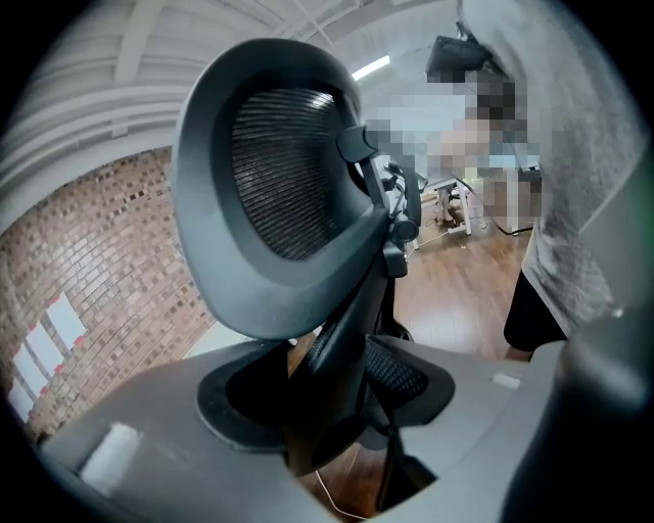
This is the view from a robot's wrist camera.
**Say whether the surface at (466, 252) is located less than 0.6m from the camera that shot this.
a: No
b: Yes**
a

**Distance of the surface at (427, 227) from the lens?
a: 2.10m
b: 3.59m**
a

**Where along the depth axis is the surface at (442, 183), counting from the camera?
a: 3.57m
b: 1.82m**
b

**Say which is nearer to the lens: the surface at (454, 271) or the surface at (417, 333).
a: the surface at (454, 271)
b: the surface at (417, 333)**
b

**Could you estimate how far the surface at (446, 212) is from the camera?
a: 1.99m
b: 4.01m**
a

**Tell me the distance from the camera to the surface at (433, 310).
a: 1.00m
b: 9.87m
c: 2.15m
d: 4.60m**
a

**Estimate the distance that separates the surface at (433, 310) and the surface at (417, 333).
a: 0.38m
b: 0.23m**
b

